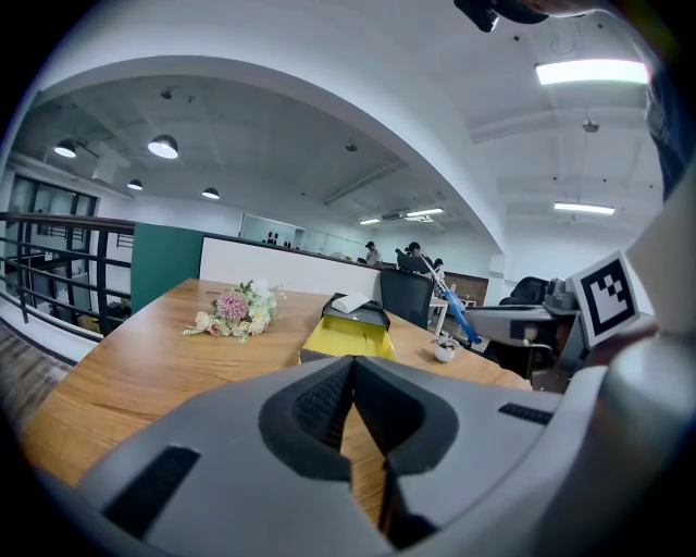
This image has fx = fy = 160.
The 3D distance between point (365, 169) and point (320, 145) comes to 118 cm.
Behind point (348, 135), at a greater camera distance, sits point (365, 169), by 100 cm.
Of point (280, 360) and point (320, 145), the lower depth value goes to point (280, 360).
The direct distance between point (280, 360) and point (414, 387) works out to 31 cm.
